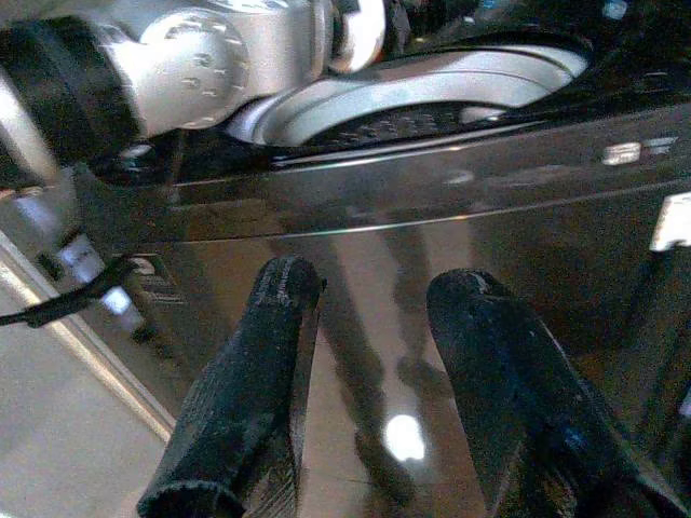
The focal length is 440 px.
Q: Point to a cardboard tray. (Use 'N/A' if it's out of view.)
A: N/A
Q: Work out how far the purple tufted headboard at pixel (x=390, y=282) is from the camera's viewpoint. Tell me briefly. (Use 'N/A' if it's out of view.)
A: N/A
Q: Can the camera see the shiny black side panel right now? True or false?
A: True
